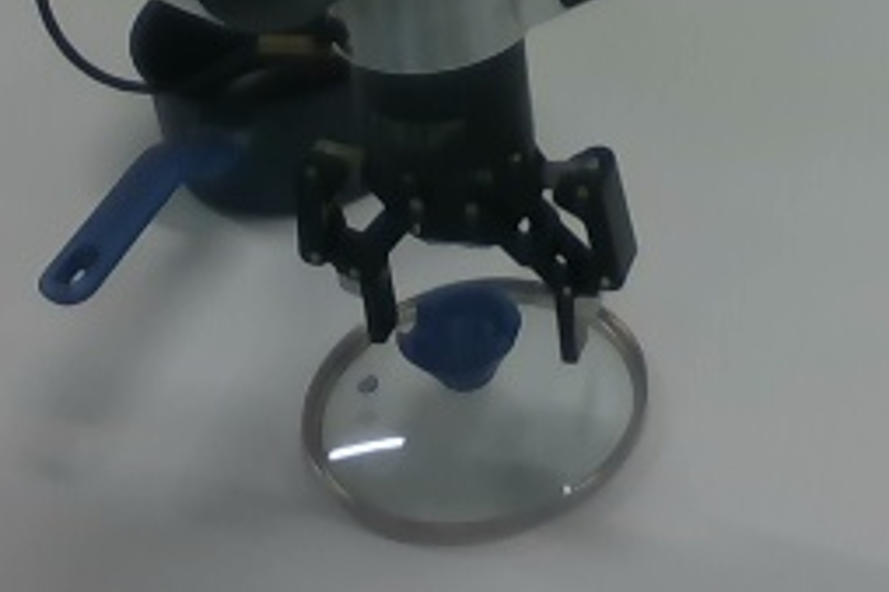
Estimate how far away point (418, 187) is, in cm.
92.1
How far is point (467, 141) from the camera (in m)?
0.88
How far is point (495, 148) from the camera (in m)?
0.89
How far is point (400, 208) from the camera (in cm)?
92.1
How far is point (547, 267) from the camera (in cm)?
92.3
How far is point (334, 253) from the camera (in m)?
0.96
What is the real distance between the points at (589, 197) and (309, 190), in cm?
13.0
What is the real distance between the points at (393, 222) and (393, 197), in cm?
1.1
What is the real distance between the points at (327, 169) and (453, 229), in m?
0.06
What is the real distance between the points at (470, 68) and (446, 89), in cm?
1.6
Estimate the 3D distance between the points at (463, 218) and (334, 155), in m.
0.07
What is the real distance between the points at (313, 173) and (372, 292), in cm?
6.8
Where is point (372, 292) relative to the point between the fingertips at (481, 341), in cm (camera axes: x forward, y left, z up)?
-1.0, 4.9, 2.4
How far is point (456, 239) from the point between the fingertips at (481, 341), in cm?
6.6
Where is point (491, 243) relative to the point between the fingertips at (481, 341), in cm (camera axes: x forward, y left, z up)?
-4.6, -0.5, 5.0
